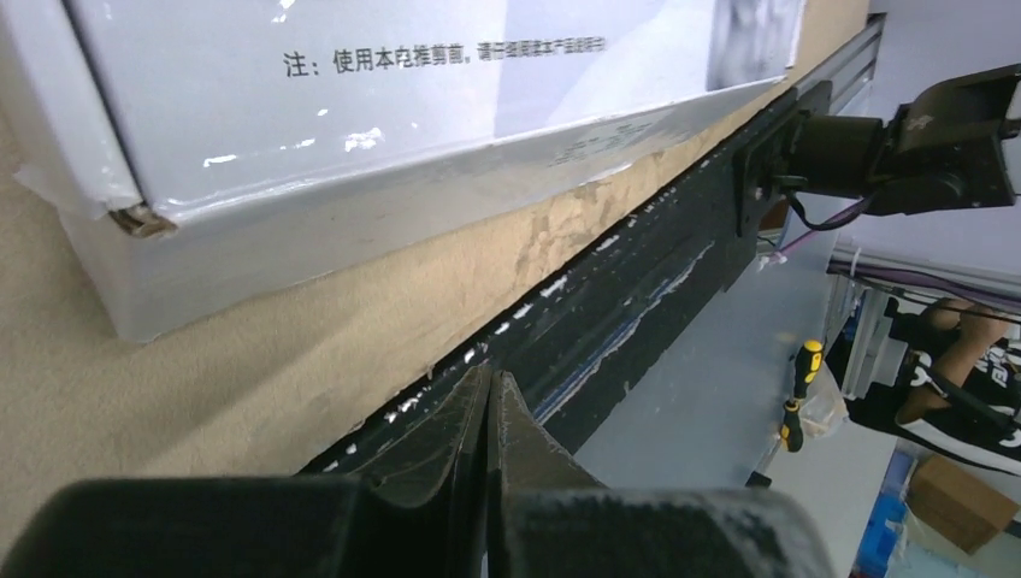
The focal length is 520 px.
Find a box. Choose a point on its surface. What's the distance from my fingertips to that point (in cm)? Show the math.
Where the fingertips would meet: at (490, 378), depth: about 14.8 cm
Box: at (966, 511), depth: about 231.0 cm
Forward = object depth - fingertip depth = 231.0 - 14.8 = 216.2 cm
Right of the fingertips: about 202.9 cm
Down from the fingertips: about 95.8 cm
Distance = sqrt(forward^2 + right^2 + down^2) = sqrt(216.2^2 + 202.9^2 + 95.8^2) = 311.6 cm
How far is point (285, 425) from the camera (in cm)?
16.3
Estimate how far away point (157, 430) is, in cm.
13.5
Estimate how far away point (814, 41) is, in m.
0.445
